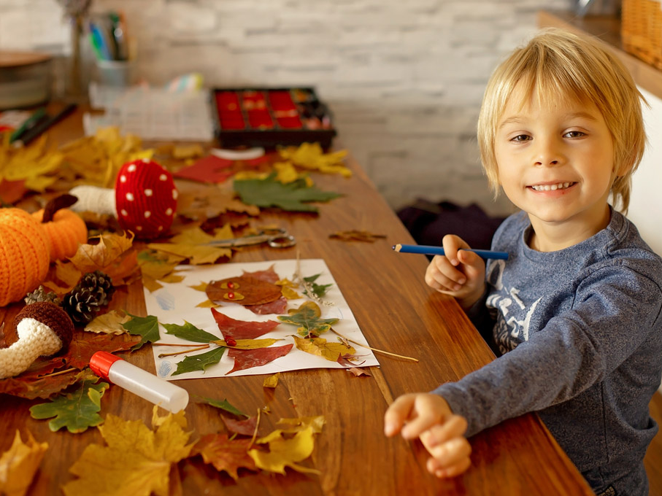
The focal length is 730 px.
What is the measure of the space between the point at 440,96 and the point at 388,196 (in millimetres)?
349

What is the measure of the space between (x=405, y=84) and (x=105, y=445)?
1.70 meters

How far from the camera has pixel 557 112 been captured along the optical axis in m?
0.93

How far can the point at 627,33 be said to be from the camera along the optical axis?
1.70 m

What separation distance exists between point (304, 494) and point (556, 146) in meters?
0.55

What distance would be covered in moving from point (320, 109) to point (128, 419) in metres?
1.15

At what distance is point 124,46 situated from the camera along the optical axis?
192 centimetres

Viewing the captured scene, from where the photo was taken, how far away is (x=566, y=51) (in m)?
0.95

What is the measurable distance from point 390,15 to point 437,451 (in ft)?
5.53

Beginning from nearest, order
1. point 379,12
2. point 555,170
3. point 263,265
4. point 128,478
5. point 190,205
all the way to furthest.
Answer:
point 128,478 < point 555,170 < point 263,265 < point 190,205 < point 379,12

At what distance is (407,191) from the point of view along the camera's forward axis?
2.33 meters

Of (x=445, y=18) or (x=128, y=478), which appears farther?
(x=445, y=18)

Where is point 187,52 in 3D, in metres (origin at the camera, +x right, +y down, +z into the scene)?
(-0.40, -0.55, 2.06)

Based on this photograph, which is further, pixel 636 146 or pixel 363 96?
pixel 363 96

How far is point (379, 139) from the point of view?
2.26 m

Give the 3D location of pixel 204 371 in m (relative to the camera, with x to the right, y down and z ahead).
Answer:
(-0.14, 0.14, 0.81)

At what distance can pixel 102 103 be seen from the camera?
1.84 meters

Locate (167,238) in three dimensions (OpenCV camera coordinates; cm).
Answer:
(-26, -2, 118)

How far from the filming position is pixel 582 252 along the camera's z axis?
964 millimetres

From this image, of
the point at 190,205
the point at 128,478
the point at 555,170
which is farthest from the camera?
the point at 190,205

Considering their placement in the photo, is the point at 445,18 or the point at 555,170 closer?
the point at 555,170

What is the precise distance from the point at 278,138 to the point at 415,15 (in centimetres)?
76

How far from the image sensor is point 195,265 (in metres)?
1.09
